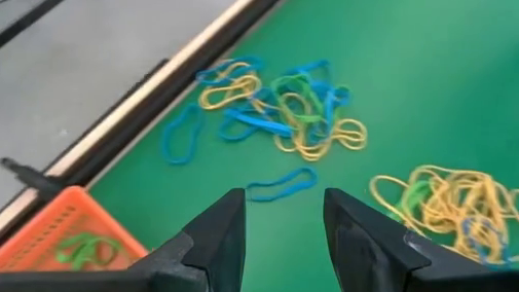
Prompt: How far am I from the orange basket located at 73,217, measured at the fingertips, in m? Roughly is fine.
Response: 0.27m

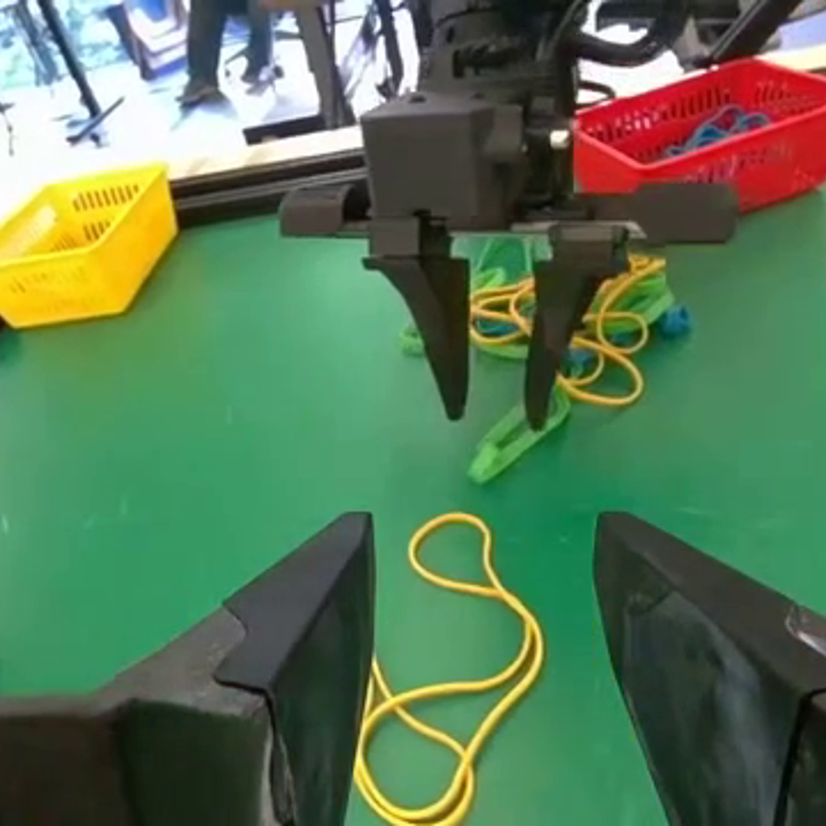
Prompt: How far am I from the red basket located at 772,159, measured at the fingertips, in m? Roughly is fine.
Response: 0.41m

